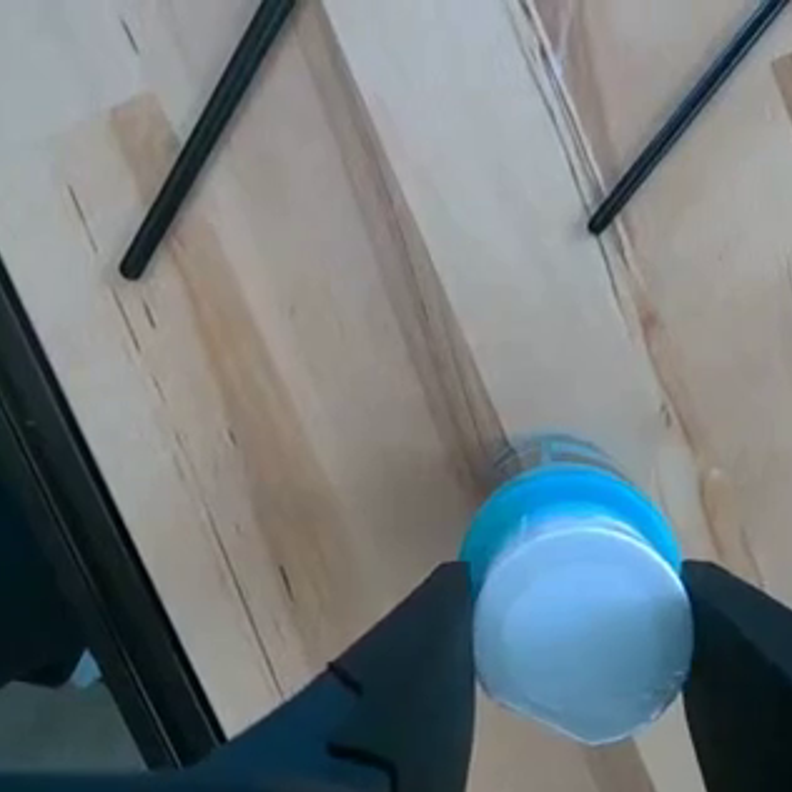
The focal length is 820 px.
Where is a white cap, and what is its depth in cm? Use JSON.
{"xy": [582, 610], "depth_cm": 9.5}
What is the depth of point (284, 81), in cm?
18.5
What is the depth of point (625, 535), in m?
0.10
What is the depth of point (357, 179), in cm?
18.7
